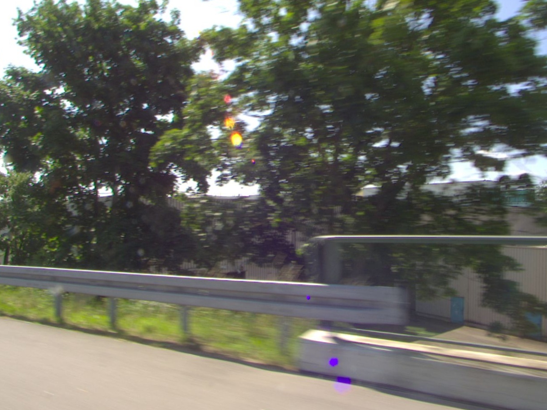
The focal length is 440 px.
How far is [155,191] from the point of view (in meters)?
15.5

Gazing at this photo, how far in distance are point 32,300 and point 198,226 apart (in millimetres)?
3269

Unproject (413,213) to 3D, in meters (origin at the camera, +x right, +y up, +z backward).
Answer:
(2.71, -0.18, -8.55)

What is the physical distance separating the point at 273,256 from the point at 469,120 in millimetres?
5431

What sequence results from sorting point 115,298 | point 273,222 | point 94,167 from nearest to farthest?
point 115,298 → point 273,222 → point 94,167

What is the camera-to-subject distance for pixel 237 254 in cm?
1096

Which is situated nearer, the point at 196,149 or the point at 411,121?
the point at 411,121

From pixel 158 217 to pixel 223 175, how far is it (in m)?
2.92

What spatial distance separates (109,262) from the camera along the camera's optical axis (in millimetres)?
12866

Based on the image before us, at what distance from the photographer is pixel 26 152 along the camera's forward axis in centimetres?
1395

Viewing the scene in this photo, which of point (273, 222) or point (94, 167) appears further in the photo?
point (94, 167)

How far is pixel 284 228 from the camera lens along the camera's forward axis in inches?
387

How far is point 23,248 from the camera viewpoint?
21.1 meters

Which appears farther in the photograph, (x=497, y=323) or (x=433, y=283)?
(x=497, y=323)

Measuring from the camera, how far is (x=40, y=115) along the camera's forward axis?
42.5ft

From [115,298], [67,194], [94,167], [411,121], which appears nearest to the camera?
[115,298]

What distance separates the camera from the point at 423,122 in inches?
246

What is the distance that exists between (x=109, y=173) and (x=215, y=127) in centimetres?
624

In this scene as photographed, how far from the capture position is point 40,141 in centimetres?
1219

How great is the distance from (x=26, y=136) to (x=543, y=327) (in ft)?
102

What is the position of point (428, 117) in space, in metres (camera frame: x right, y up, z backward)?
(2.19, 1.18, -6.28)

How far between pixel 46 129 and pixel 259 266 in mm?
7149

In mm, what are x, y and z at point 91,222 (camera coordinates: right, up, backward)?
(-6082, -575, -14747)
